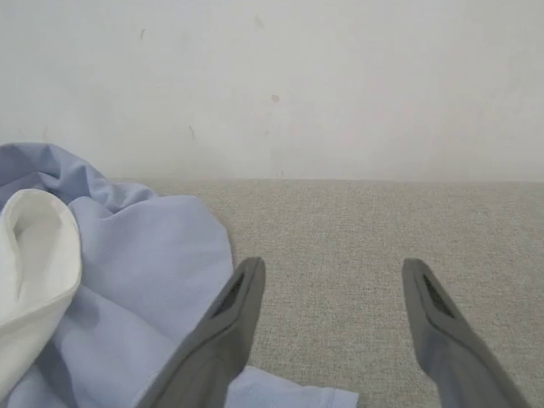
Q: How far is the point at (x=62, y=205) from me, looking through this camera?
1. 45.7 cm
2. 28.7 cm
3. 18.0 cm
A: 2. 28.7 cm
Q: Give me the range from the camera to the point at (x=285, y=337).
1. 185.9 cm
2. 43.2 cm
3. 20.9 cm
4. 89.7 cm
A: 3. 20.9 cm
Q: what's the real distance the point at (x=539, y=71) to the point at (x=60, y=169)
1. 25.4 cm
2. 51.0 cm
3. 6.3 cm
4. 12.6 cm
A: 2. 51.0 cm
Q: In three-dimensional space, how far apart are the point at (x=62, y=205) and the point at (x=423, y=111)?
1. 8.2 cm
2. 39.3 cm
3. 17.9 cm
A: 2. 39.3 cm
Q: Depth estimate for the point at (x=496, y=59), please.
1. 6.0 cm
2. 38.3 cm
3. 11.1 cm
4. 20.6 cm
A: 2. 38.3 cm
